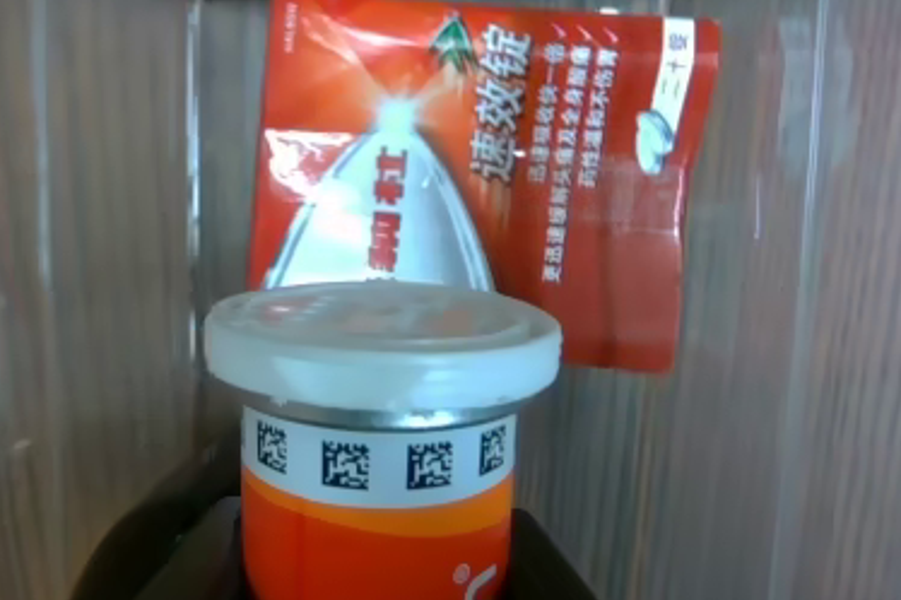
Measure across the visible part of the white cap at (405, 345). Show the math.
Physical size ≈ 3.6 cm
Endpoints: (203, 345), (560, 345)
Size in pixels = 560 - 203 = 357 px
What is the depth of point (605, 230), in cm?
15.4
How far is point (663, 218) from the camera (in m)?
0.153
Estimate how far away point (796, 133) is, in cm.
17.9
